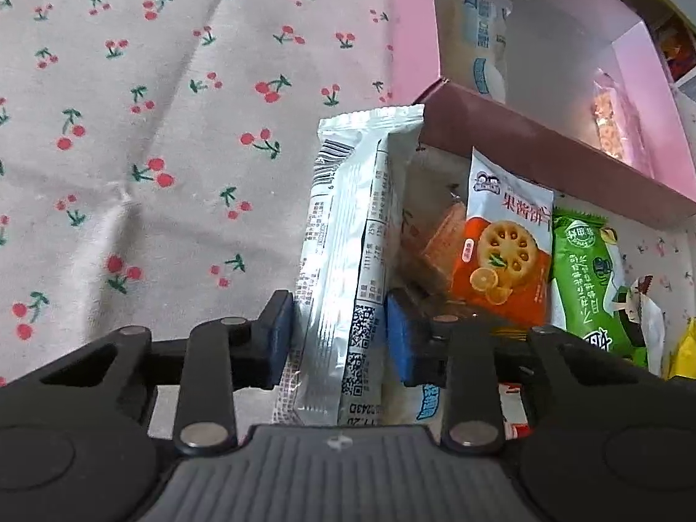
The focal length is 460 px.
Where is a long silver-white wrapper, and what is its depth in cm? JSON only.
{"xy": [354, 256], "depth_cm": 13.3}
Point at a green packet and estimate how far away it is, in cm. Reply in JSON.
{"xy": [588, 274], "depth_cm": 17.6}
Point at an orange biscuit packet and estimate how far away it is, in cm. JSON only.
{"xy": [504, 261], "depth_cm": 17.4}
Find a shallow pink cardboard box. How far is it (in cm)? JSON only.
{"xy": [556, 144], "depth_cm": 20.8}
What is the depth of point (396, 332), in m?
0.113
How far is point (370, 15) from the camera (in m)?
0.247
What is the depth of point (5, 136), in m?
0.150
